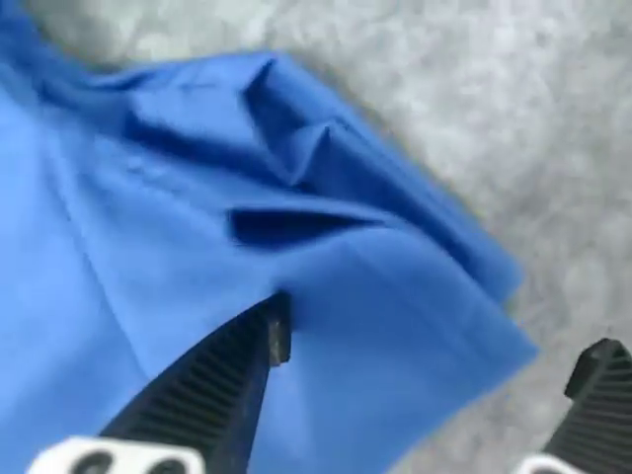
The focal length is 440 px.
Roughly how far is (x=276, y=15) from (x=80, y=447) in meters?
0.094

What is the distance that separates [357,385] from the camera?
0.130 metres

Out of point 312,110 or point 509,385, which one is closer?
point 312,110

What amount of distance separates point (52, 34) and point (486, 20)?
10.1cm

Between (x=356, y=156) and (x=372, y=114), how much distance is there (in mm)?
12

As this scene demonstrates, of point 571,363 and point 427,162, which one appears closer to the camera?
point 427,162

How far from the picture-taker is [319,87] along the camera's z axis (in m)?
0.105

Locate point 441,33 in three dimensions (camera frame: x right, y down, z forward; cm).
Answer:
(2.7, -4.7, 10.2)

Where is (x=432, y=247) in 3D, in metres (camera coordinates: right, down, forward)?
(0.027, 0.002, 0.112)

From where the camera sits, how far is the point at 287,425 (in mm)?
138

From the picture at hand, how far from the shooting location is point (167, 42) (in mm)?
105

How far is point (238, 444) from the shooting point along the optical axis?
3.52 inches

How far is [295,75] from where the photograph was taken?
0.105 metres

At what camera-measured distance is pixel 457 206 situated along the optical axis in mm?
114

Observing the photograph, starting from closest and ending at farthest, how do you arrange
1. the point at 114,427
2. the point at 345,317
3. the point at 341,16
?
the point at 114,427 → the point at 341,16 → the point at 345,317

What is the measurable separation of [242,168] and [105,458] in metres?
0.067

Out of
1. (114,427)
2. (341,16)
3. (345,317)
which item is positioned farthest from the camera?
(345,317)

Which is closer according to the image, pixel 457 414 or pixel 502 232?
pixel 502 232

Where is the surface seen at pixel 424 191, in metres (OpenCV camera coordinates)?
(0.025, -0.011, 0.110)

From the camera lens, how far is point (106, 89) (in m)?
0.105

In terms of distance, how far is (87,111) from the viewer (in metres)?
0.106

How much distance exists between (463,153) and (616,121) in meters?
0.036

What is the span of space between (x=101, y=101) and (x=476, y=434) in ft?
0.476
